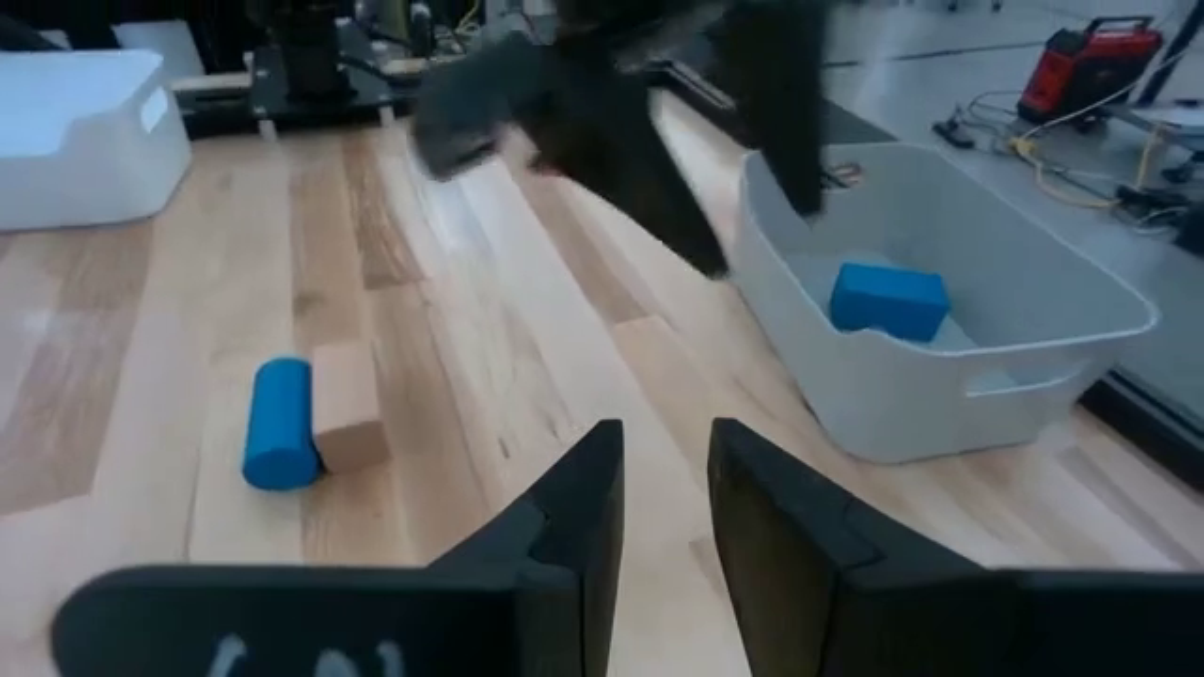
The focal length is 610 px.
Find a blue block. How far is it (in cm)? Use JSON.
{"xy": [888, 303], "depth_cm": 35.6}
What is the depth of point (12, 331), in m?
0.352
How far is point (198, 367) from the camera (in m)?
0.336
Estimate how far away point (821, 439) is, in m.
0.313
